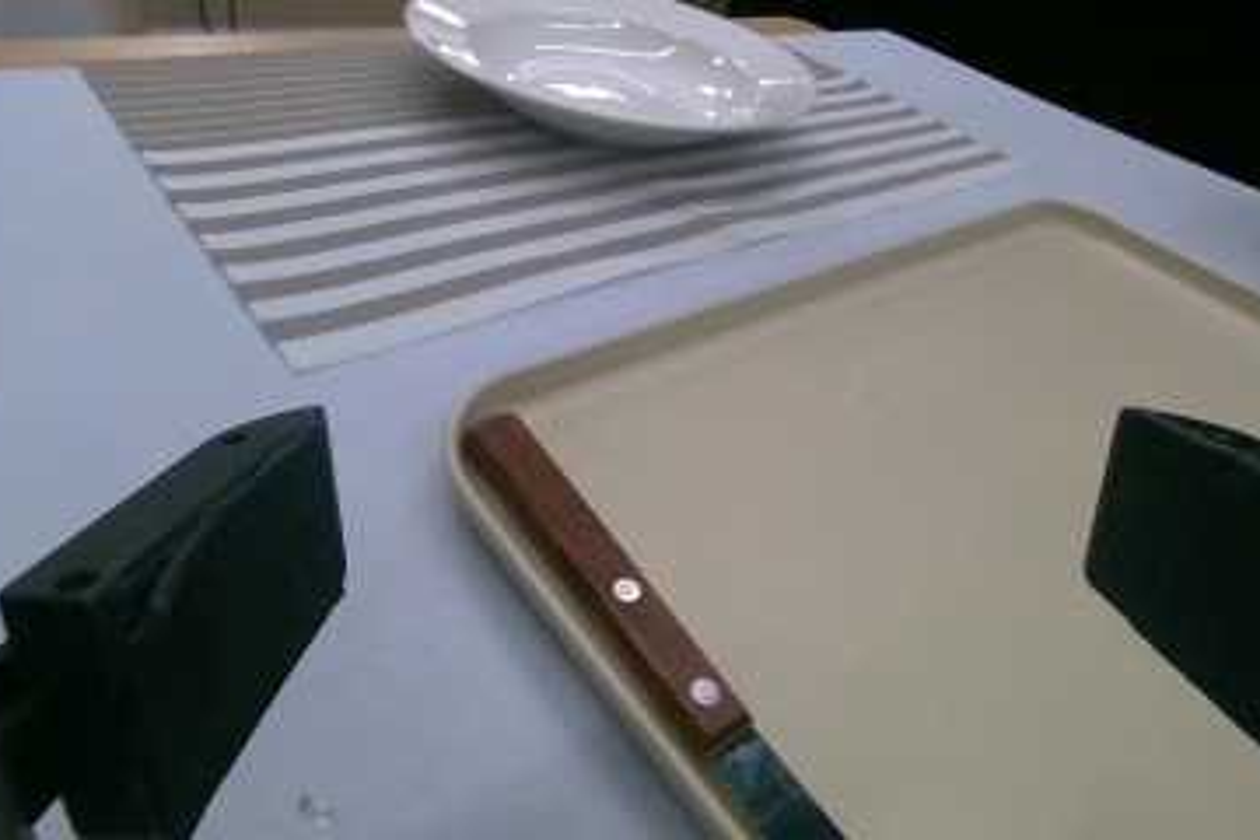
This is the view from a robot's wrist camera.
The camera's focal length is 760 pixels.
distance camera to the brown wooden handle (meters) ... 0.150
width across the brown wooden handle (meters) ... 0.014
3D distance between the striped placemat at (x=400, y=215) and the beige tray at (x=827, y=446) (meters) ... 0.184
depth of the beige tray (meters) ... 0.236
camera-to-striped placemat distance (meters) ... 0.294
